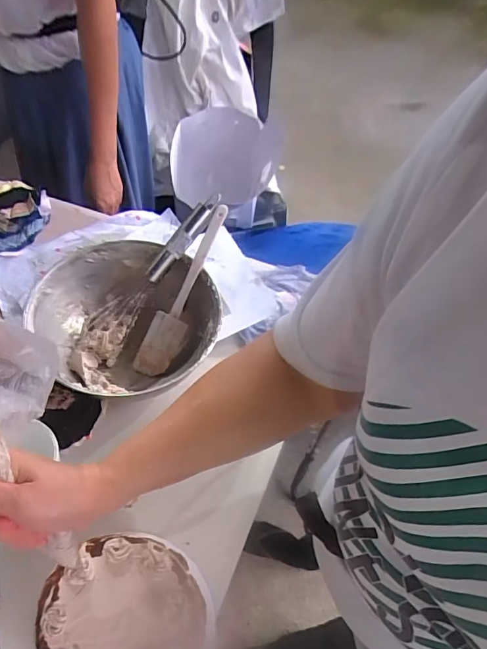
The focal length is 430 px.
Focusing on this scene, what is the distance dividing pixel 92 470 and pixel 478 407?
0.801ft

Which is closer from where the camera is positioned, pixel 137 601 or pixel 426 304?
pixel 426 304

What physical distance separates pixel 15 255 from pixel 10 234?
3.6cm

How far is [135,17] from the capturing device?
3.111 feet

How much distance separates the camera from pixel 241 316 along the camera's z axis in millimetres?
646

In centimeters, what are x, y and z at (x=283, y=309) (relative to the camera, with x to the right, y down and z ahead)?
(4.6, -0.6, 66.2)

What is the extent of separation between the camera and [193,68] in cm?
126.5

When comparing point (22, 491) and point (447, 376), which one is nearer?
point (447, 376)

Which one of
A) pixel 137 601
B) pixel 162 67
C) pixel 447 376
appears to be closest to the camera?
pixel 447 376

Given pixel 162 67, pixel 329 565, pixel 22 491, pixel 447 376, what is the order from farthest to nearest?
1. pixel 162 67
2. pixel 329 565
3. pixel 22 491
4. pixel 447 376

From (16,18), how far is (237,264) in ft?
1.67

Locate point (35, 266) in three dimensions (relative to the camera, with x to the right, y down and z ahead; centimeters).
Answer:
(-33.5, -8.3, 68.0)

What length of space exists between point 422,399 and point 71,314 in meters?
0.48

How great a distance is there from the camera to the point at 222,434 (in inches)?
13.17

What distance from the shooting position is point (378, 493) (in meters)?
0.25

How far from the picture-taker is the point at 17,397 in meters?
0.28

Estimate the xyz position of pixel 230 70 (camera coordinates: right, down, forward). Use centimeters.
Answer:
(-6.8, -61.3, 136.1)

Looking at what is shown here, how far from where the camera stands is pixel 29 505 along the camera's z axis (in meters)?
0.25

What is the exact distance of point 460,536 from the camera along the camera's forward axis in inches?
8.56

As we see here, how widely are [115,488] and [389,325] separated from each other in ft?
0.69

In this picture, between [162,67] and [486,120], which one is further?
[162,67]

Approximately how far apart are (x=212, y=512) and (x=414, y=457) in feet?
1.04

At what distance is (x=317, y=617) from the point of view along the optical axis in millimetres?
983
